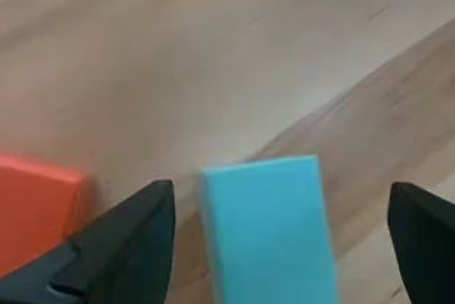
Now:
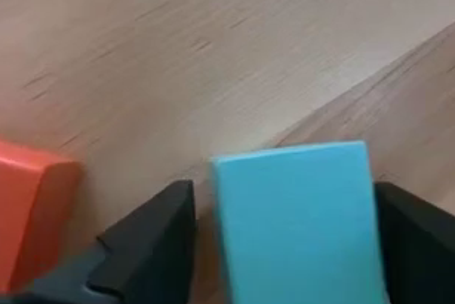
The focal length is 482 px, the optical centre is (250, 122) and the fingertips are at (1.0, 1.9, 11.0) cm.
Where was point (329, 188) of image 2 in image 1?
[290, 194]
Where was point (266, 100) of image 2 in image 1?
[244, 123]
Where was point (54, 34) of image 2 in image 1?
[75, 74]
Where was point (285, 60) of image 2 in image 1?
[259, 91]
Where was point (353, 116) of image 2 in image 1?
[312, 135]
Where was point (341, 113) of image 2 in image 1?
[303, 133]
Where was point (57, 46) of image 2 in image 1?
[78, 83]
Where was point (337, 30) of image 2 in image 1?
[299, 67]
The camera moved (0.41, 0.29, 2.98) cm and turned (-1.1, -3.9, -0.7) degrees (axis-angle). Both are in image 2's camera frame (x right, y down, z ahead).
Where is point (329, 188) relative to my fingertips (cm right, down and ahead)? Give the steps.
In image 1: (290, 194)
Lens distortion: small
With the camera's turn undone = (290, 194) rotated by (1.1, 3.9, 0.7) degrees = (322, 186)
Disparity in x = 322 - 329 = -7 px, too small to triangulate
Depth ≈ 9.0 cm
Right of the camera = (x - centre x) × depth / focal length = (329 - 250) × 9.0 / 482 = 1.5 cm
Down from the camera = (y - centre y) × depth / focal length = (188 - 122) × 9.0 / 482 = 1.2 cm
From the fingertips = (right, down, depth) - fingertips = (1.5, 1.2, 9.0) - (1.0, 1.9, 11.0) = (0.5, -0.7, -2.0) cm
Would closing now pinch that exact spot? maybe
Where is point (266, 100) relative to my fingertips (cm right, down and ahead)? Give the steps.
In image 1: (244, 123)
Lens distortion: small
With the camera's turn undone = (244, 123) rotated by (1.1, 3.9, 0.7) degrees = (277, 114)
Disparity in y = 114 - 100 = 14 px
Pixels from centre = 114 - 122 = -8 px
Depth = (focal length × move down - pixels from centre × move ahead) / disparity = (482 × 0.29 - (-8) × 2.98) / 14 = (139.78 - (-23.84)) / 14 = 163.62 / 14 = 11.7 cm
Right of the camera = (x - centre x) × depth / focal length = (266 - 250) × 11.7 / 482 = 0.4 cm
Down from the camera = (y - centre y) × depth / focal length = (100 - 122) × 11.7 / 482 = -0.5 cm
From the fingertips = (right, down, depth) - fingertips = (0.4, -0.5, 11.7) - (1.0, 1.9, 11.0) = (-0.6, -2.4, 0.7) cm
Would closing now pinch that exact spot? no
